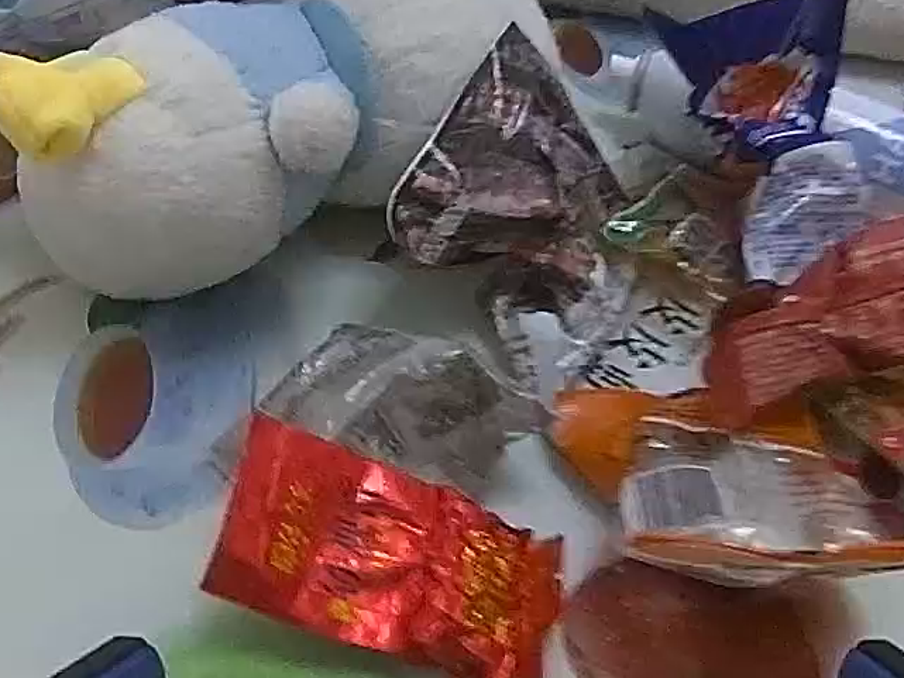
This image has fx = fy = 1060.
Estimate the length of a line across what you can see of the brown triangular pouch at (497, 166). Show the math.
True size ≈ 7.3 cm
Opposite edges: (439, 125), (597, 237)
Size in the image = √((597 − 439)² + (237 − 125)²) = 194 px
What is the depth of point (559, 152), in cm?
38.9
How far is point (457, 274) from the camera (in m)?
0.407
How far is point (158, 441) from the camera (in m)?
0.331
